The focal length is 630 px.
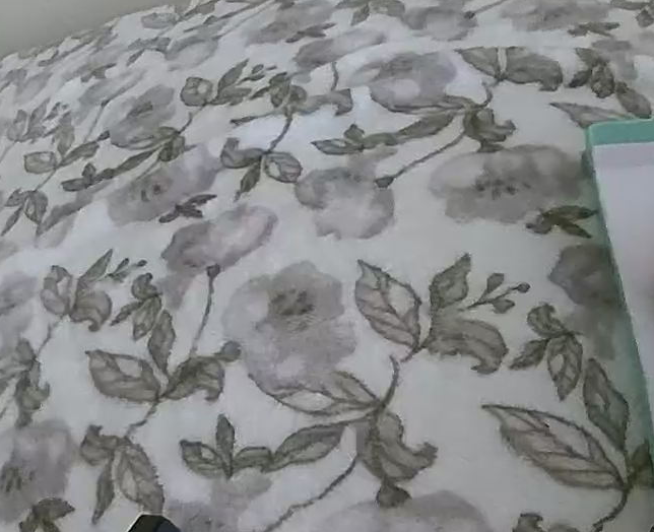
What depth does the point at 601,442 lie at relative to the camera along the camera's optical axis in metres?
0.220

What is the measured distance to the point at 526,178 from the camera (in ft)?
1.032

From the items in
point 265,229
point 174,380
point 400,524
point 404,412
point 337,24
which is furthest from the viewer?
point 337,24

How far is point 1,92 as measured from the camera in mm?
629

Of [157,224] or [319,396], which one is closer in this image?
[319,396]

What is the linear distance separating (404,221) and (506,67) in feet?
0.430

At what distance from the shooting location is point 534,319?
10.38 inches

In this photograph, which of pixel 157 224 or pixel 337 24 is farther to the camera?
pixel 337 24

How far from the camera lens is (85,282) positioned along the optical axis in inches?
14.38

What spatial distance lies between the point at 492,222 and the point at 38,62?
1.900 feet

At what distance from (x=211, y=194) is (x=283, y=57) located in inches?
5.76

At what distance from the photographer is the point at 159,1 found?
63.2cm

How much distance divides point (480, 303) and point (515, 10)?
0.862ft

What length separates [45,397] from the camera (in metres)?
0.321

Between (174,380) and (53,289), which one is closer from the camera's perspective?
(174,380)

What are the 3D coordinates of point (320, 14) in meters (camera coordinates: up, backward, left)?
(0.208, -0.489, 0.010)

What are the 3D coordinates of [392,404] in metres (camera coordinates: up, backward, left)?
(-0.058, -0.258, -0.027)

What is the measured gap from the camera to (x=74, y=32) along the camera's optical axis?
0.682 metres

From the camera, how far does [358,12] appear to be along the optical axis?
47.5cm

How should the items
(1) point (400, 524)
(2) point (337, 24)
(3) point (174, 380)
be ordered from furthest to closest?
(2) point (337, 24)
(3) point (174, 380)
(1) point (400, 524)

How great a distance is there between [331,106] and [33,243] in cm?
22.0

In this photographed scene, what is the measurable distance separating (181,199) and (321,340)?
0.497ft

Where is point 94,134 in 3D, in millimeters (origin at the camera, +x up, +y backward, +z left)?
(111, -480, 190)
